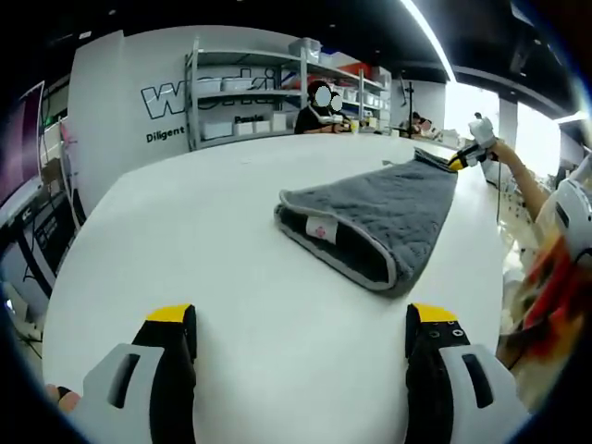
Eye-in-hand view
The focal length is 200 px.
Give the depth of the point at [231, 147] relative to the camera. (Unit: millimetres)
824 mm
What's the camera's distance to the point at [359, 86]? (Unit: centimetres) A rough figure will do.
293 cm
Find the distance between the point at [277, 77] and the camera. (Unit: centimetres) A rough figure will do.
249 cm
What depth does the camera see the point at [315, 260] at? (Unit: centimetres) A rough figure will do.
17 cm
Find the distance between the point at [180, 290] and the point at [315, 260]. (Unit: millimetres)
117 mm
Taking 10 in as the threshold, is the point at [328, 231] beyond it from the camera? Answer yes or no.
No
